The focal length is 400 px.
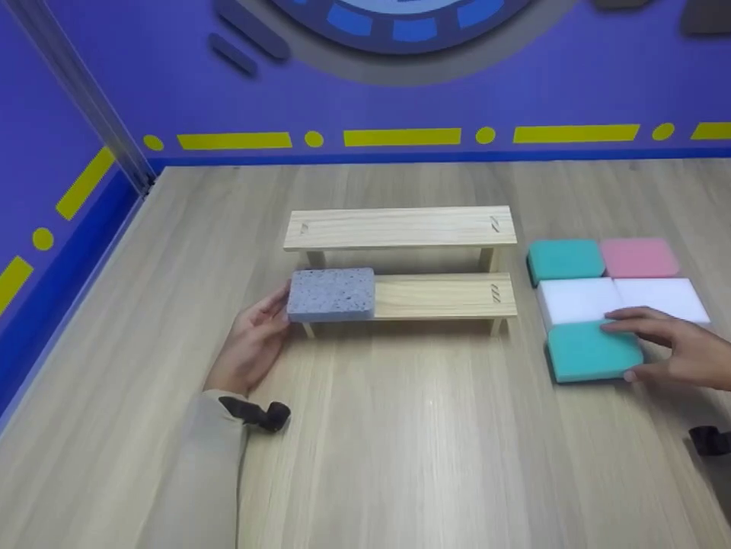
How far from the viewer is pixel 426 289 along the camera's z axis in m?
0.531

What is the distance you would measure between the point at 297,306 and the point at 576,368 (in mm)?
352

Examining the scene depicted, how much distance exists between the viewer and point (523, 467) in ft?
1.444

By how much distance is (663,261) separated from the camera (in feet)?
1.781

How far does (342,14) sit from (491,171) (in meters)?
0.365

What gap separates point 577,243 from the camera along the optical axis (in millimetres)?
580

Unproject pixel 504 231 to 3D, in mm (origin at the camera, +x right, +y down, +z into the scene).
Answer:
(177, -54, 501)

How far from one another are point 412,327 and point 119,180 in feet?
2.187

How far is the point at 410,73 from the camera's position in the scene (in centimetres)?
65.6

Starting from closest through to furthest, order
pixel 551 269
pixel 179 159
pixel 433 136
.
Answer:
pixel 551 269
pixel 433 136
pixel 179 159

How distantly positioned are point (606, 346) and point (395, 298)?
26.8 cm

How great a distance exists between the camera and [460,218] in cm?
51.5

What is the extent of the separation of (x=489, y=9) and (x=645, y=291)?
46.0 cm

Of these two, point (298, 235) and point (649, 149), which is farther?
point (649, 149)

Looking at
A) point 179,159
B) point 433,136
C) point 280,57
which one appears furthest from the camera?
point 179,159

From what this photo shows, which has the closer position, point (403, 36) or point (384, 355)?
point (384, 355)

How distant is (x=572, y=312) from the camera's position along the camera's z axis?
514 mm

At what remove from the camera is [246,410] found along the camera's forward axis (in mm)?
467

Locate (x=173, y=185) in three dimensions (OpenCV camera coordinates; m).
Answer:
(-0.369, -0.173, 0.805)

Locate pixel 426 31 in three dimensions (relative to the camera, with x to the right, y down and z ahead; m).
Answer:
(0.093, -0.369, 0.599)

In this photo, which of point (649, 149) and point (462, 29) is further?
point (649, 149)

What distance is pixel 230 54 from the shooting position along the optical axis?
0.662 metres

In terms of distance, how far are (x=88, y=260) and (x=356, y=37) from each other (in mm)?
604
